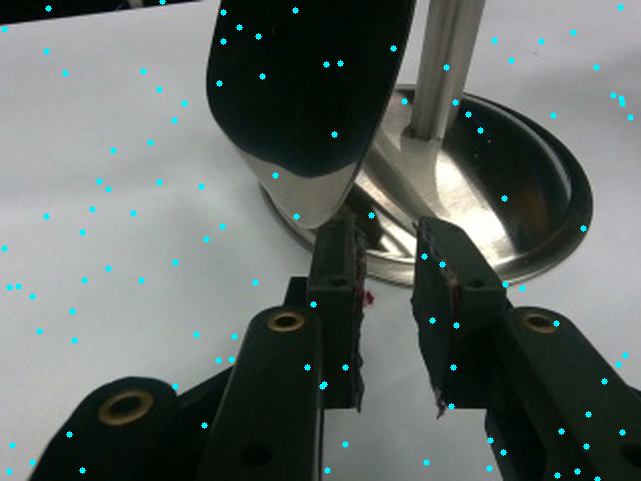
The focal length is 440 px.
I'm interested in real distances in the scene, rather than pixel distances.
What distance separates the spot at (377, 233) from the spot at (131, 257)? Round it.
4 inches
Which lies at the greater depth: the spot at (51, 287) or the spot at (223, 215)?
the spot at (223, 215)
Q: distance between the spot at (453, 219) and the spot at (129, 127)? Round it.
7 inches
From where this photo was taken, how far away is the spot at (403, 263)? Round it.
6 inches
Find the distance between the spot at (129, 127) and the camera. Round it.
9 inches
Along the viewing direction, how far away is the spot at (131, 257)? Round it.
6 inches
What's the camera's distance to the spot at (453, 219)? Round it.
7 inches
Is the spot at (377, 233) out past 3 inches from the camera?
yes
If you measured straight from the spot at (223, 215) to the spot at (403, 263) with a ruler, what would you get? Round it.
3 inches
